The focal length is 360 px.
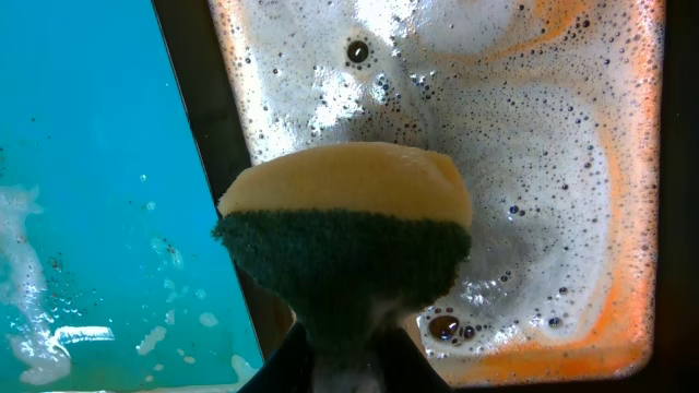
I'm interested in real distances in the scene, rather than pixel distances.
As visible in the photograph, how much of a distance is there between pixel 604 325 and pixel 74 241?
0.287m

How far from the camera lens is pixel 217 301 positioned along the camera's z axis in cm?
20.2

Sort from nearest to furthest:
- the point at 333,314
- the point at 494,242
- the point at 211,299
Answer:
the point at 333,314, the point at 494,242, the point at 211,299

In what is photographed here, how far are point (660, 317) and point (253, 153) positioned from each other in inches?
8.22

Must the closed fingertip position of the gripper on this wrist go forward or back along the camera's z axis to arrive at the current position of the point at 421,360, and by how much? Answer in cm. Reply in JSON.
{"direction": "back", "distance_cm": 2.7}

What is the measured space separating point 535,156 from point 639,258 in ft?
0.227

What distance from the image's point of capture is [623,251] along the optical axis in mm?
161

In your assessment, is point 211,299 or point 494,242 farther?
point 211,299

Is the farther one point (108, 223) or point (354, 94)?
point (108, 223)

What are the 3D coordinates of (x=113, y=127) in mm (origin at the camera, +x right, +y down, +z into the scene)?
(-118, -34, 178)

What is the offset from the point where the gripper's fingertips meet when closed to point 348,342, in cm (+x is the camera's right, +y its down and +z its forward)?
(0.1, -0.3, -1.8)

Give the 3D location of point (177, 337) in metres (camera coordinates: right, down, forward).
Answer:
(-0.103, 0.087, 0.214)

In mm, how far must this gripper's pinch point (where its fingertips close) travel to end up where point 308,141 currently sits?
91

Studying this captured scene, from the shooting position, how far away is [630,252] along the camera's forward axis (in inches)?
6.32

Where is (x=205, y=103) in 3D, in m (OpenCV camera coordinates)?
(-0.060, -0.039, 0.150)

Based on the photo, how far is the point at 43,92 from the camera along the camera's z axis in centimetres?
17.7

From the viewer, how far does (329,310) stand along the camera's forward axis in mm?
76

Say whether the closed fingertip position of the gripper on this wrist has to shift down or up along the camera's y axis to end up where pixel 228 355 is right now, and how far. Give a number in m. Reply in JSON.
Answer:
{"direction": "down", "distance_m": 0.062}

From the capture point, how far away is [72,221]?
19.8 cm

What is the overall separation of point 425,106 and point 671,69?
0.308 feet

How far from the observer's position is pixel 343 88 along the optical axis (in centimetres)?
15.4

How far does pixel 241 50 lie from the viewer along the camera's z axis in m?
0.154

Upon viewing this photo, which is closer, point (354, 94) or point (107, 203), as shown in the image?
point (354, 94)

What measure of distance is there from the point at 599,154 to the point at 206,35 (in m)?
0.176

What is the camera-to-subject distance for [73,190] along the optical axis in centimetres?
19.2

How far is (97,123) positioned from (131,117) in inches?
0.78

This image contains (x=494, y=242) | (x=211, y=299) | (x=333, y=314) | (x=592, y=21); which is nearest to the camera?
(x=333, y=314)
